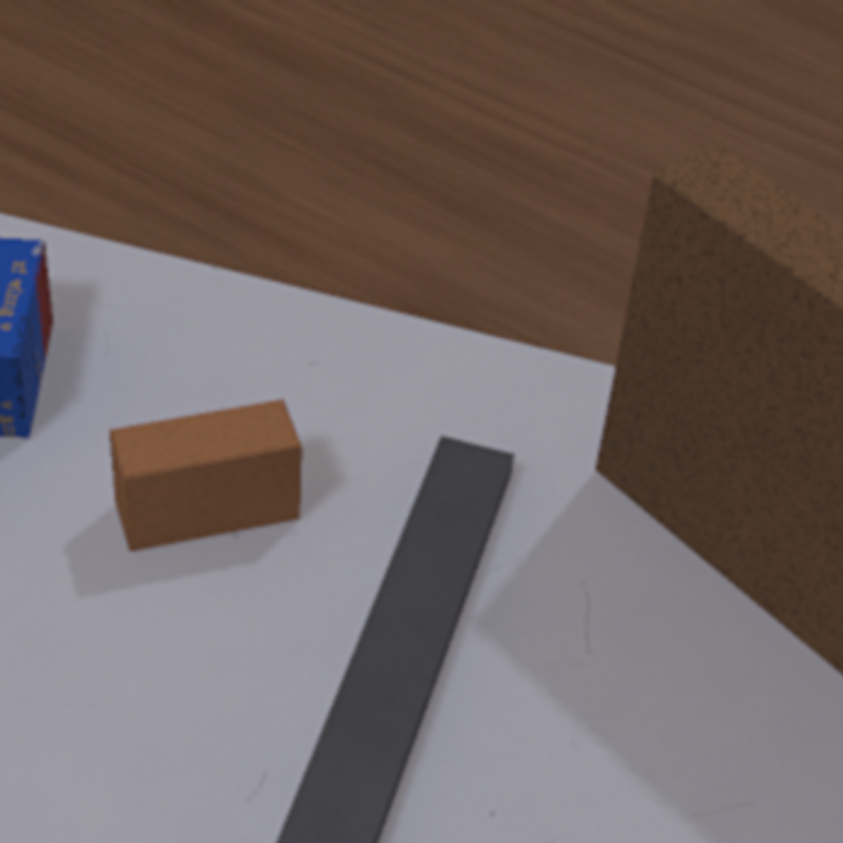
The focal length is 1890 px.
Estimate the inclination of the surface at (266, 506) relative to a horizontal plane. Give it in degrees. approximately 90°
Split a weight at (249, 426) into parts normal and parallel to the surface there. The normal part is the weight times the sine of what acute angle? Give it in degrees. approximately 90°
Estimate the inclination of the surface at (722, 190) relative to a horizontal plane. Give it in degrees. approximately 0°
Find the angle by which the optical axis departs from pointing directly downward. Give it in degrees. approximately 45°
